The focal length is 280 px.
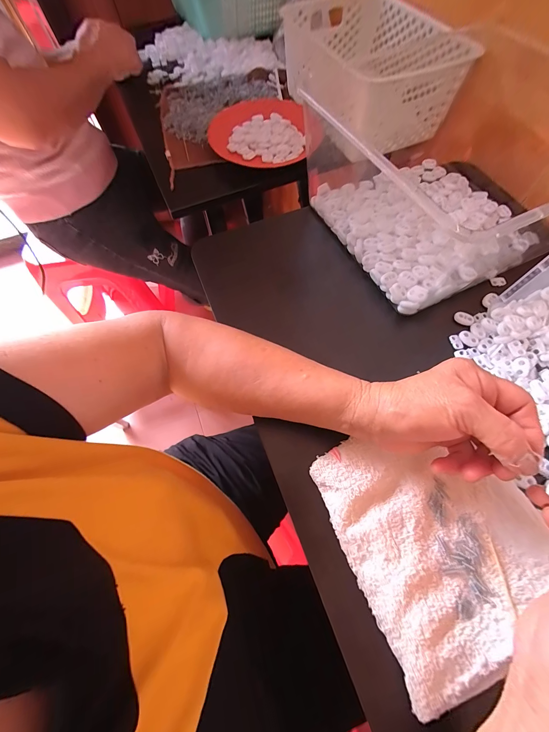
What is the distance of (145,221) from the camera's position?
74.6cm

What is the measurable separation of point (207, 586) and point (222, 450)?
0.24 m

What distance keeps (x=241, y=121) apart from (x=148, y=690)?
0.73 meters

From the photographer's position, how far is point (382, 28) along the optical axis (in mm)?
541

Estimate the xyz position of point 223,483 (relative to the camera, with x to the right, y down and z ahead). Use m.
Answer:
(-0.079, 0.182, 0.429)

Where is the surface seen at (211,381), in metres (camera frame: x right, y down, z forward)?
(-0.059, 0.015, 0.261)

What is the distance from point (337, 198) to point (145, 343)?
1.198ft

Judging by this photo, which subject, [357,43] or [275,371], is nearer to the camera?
[275,371]

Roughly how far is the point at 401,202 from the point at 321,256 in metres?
0.14

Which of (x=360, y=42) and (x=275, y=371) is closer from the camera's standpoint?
(x=275, y=371)

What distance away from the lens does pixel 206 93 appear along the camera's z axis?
0.59 m

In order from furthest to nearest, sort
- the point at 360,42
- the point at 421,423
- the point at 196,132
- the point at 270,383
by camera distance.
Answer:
1. the point at 360,42
2. the point at 196,132
3. the point at 270,383
4. the point at 421,423

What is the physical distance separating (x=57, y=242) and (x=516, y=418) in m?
0.90

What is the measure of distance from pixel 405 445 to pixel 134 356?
245 millimetres

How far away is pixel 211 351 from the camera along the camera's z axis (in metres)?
0.26

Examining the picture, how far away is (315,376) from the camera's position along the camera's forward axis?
0.793 ft

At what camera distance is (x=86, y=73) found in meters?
0.47

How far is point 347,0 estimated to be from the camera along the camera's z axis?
524 millimetres

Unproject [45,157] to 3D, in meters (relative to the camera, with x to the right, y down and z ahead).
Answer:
(-0.440, -0.400, 0.533)

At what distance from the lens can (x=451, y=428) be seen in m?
0.20

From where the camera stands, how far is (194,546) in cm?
23.2

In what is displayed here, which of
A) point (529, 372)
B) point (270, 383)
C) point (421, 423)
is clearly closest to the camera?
point (421, 423)

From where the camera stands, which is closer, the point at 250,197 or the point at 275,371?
the point at 275,371
